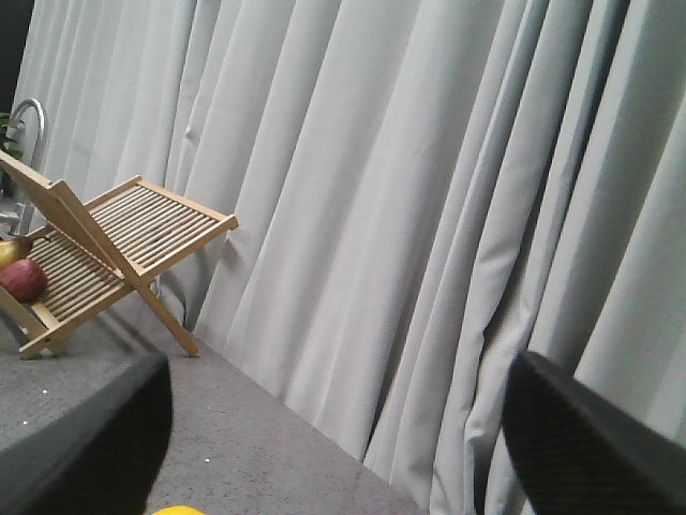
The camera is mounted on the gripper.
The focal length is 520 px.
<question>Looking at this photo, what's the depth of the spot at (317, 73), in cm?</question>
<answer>96 centimeters</answer>
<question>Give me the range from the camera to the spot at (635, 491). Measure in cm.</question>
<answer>7 centimeters</answer>
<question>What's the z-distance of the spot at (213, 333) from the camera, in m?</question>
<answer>1.06 meters</answer>
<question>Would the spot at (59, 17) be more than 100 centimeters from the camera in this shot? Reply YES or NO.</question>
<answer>YES</answer>
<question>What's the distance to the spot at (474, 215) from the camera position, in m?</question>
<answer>0.68 meters</answer>
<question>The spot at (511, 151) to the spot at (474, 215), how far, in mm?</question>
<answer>91 millimeters</answer>
